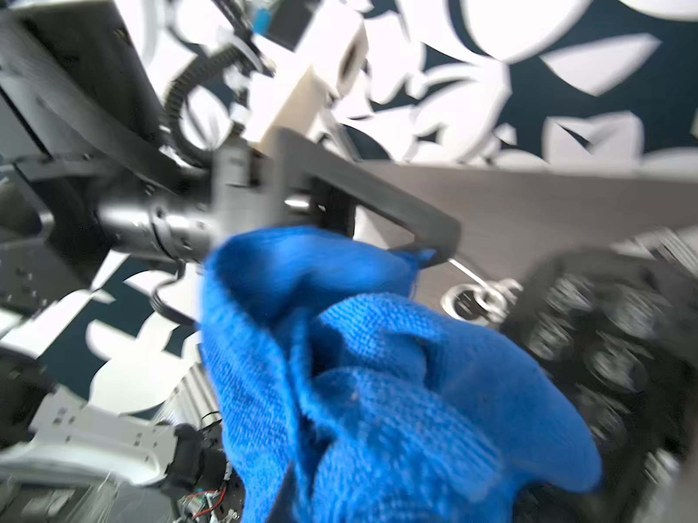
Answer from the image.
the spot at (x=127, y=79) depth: 0.134 m
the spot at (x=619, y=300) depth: 0.182 m
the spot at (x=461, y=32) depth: 0.487 m
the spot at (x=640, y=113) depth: 0.426 m
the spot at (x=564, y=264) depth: 0.212 m
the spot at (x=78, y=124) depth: 0.120 m
